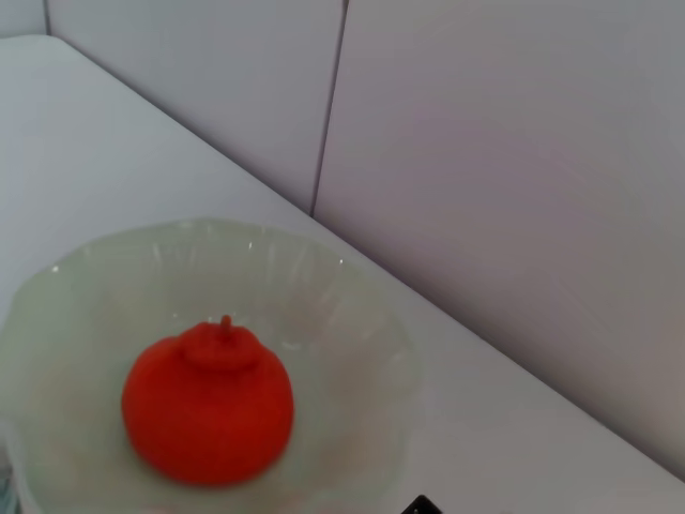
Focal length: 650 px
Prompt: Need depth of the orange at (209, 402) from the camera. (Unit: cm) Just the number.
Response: 31.1

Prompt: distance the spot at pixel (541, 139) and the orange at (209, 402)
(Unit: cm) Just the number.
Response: 23.7

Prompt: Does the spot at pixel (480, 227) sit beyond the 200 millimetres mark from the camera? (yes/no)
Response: Yes

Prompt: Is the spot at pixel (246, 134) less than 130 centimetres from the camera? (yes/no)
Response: Yes

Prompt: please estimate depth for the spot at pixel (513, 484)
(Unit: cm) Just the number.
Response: 36.7

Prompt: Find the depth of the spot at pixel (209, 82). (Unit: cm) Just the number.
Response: 57.2

